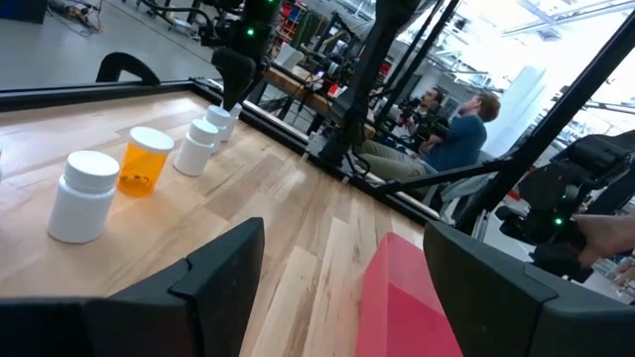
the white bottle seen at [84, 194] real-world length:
7.6 cm
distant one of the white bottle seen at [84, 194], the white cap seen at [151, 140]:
The white cap
